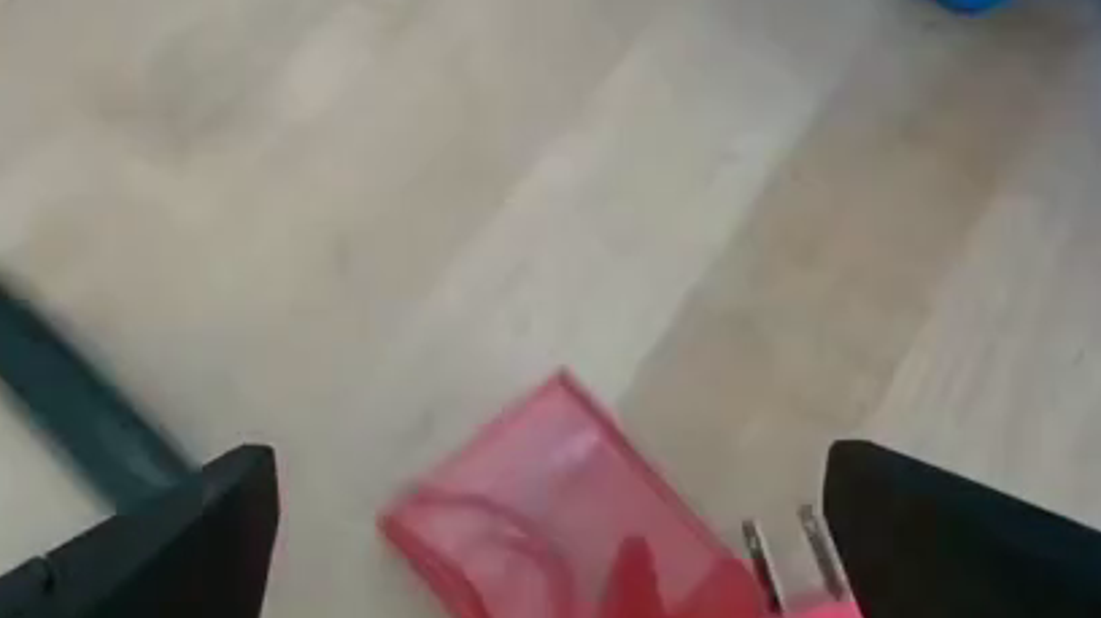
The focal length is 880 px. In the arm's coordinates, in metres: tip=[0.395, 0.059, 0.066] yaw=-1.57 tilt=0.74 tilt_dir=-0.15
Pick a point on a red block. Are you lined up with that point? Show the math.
Red block: at (562, 568)
Where the gripper would land if lowered straight down: (491, 526)
Error right in the image ≈ 0.011 m
Error up in the image ≈ -0.007 m
Image right, in the arm's axes = (cos(yaw), sin(yaw)) = (cos(-1.57), sin(-1.57)) = (0.001, -1.000)
Image up, in the arm's axes = (-sin(yaw), cos(yaw)) = (1.000, 0.001)
Move = error right * image right + error up * image up = 0.011 * (0.001, -1.000) + (-0.007) * (1.000, 0.001) = (-0.007, -0.011) m
New position = tip + move = (0.395, 0.059) + (-0.007, -0.011) = (0.388, 0.048) m
Length of the move = sqrt((-0.007)^2 + (-0.011)^2) = 0.013 m
Lined up (within 0.02 m)? 0.013 < 0.02, so yes
